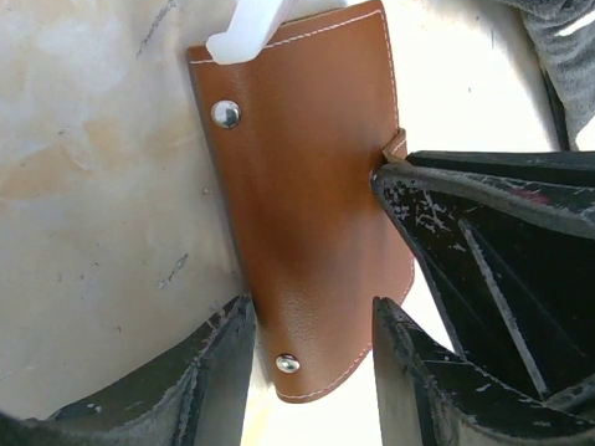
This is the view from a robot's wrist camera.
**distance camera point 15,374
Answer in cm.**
~10.3 centimeters.

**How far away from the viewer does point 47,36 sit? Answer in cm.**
~10.2 centimeters.

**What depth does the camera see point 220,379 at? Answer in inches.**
~3.9 inches.

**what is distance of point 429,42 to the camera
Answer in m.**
~0.230 meters.

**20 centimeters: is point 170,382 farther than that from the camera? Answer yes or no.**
No.

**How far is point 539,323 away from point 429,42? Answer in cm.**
~14.6 centimeters.

